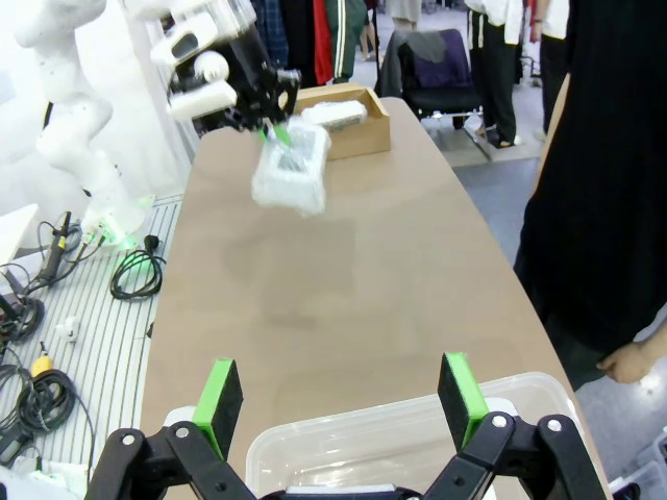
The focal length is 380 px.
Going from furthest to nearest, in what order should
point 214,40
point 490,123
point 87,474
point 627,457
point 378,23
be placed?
point 378,23 > point 490,123 > point 627,457 > point 87,474 > point 214,40

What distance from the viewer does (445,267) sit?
1.935 feet

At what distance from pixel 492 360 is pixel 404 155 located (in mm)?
516

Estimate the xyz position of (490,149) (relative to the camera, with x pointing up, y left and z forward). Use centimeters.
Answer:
(74.7, -108.3, 240.7)

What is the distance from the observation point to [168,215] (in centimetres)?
101.0

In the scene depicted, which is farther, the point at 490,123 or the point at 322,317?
the point at 490,123

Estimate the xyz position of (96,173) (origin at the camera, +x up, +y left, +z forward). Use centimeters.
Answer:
(21.2, 59.6, 81.2)

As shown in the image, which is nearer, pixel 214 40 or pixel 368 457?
pixel 214 40

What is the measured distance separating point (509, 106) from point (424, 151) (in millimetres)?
1862

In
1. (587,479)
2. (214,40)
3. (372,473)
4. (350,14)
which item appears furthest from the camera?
(350,14)

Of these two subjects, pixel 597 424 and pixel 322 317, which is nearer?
pixel 322 317

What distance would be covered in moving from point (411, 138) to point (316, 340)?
574mm

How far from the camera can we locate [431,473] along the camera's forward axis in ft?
1.256

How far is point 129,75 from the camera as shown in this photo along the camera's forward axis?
4.988 ft

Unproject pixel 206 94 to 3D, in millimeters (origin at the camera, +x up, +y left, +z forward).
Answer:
(161, 125, 338)

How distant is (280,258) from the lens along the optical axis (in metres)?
0.650

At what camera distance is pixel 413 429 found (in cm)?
37.5

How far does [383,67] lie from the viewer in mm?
2250

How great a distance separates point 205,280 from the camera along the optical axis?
2.091 feet

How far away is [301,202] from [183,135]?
198.1 cm

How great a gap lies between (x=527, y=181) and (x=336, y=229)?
1.951 meters

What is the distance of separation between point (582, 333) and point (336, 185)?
566mm

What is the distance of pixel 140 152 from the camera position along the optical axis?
6.019 ft
